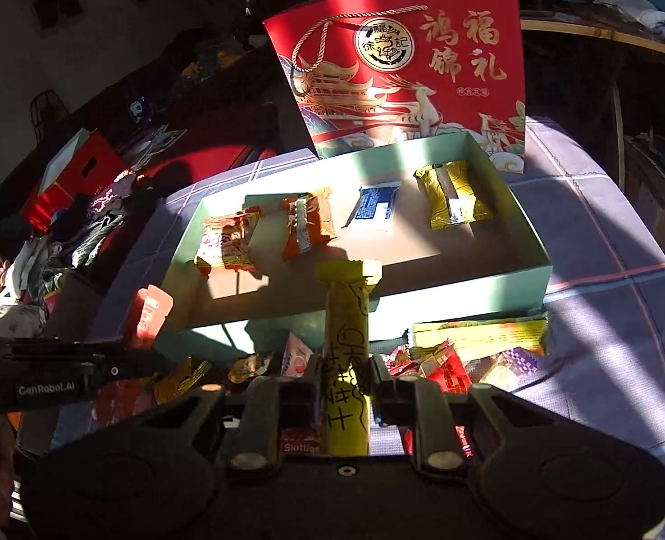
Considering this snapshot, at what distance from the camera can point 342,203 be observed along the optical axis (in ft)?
1.421

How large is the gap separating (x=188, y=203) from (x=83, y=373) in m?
0.467

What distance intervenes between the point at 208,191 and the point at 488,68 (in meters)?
0.520

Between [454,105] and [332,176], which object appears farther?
[332,176]

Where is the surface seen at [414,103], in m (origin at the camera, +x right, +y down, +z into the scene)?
(0.102, -0.214, 0.381)

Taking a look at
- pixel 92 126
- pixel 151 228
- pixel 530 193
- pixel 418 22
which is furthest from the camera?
pixel 92 126

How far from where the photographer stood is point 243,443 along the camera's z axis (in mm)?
61

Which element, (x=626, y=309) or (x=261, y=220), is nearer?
(x=626, y=309)

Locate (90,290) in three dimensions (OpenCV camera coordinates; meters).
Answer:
(-0.471, 0.034, 0.527)

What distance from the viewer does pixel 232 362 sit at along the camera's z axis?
0.318 m

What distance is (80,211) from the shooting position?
0.795 meters

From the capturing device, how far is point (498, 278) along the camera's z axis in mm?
227

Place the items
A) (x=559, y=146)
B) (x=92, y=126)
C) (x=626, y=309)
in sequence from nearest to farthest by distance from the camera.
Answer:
(x=626, y=309), (x=559, y=146), (x=92, y=126)

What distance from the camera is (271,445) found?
0.060 metres

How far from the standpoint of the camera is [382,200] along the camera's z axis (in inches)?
15.35

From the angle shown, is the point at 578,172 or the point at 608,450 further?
the point at 578,172

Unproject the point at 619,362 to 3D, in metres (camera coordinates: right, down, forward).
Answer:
(0.239, 0.074, 0.195)

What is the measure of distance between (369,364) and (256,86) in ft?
10.206

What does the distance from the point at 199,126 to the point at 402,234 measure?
3.758 ft

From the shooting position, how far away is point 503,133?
0.355m

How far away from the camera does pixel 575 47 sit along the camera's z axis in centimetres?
74.6

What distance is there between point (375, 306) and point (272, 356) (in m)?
0.110

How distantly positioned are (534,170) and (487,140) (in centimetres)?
8.0
